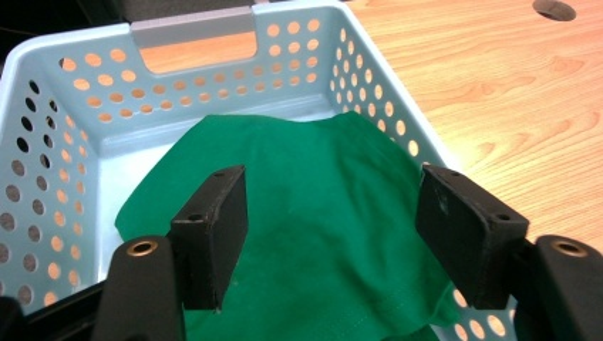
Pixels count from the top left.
Q: Order the pale blue perforated basket seen at (299, 43) and the green cloth seen at (320, 192) by distance to the camera: which is closest?
A: the green cloth
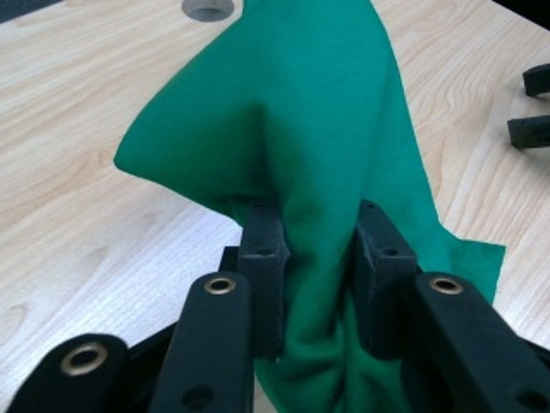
Q: Order point (444, 197) and the green cloth seen at (313, 129) by distance to the camera: which is closest?
A: the green cloth seen at (313, 129)
